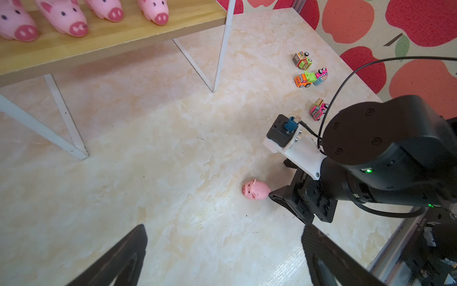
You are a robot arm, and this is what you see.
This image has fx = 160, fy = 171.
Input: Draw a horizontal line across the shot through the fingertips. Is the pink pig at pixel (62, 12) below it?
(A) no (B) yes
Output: (A)
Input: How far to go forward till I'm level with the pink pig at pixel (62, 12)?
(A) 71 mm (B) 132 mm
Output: (B)
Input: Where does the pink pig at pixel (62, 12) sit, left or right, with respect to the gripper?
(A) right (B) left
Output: (B)
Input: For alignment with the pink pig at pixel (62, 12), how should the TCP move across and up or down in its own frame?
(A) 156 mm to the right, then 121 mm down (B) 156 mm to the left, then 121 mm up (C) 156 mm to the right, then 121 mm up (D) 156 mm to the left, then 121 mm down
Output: (B)
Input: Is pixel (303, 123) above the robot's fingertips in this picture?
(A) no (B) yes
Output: (B)
